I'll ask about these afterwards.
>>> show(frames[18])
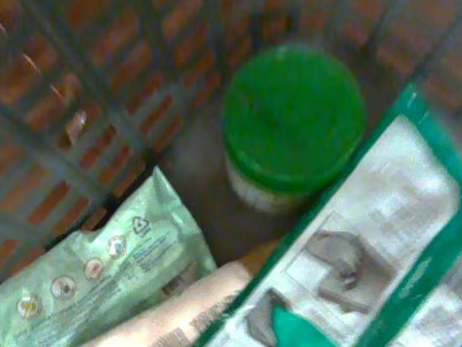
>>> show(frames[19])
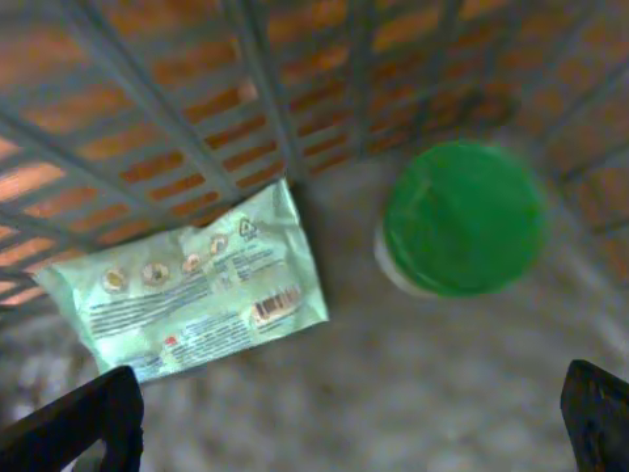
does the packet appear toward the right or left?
left
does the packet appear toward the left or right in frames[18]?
left
